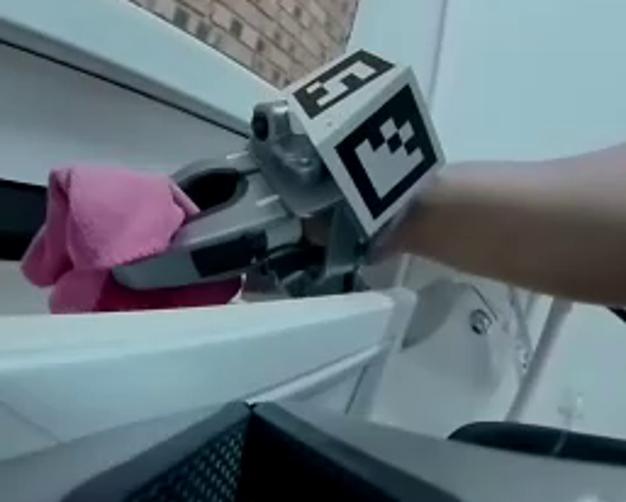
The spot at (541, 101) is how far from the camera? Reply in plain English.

From the lens, the spot at (541, 101) is about 105.7cm away.

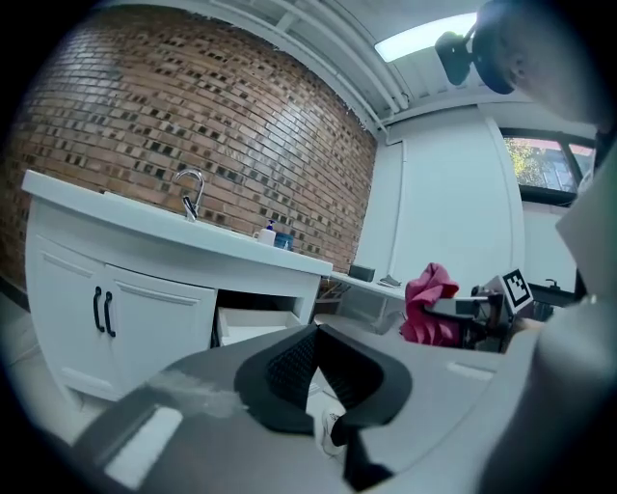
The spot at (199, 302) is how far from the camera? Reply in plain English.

From the lens, the spot at (199, 302) is about 30.1cm away.

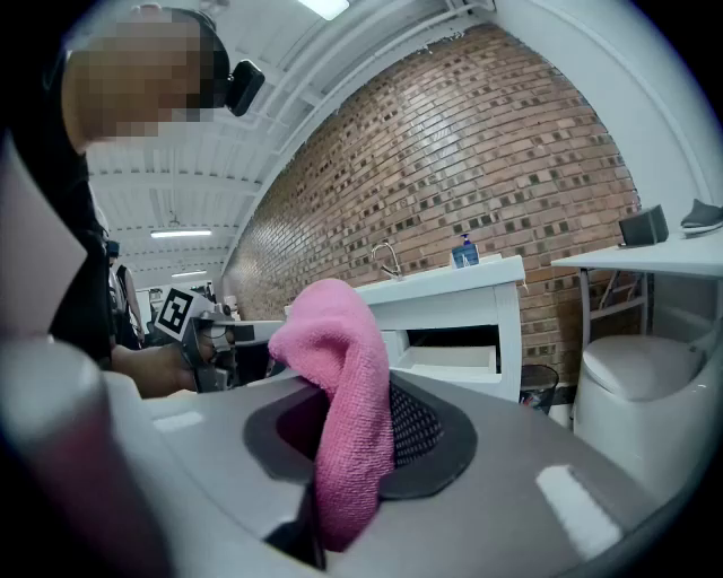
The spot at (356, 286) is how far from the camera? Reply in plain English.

From the lens, the spot at (356, 286) is about 123.2cm away.

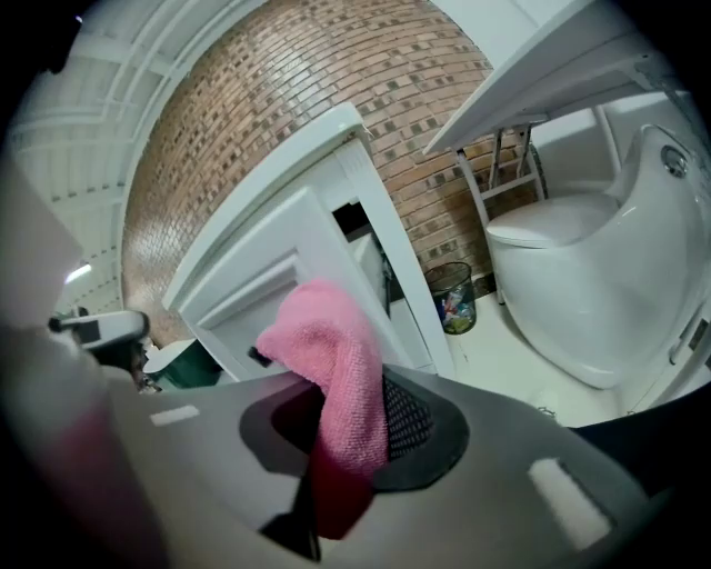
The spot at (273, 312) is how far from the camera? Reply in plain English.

From the lens, the spot at (273, 312) is about 14.9cm away.

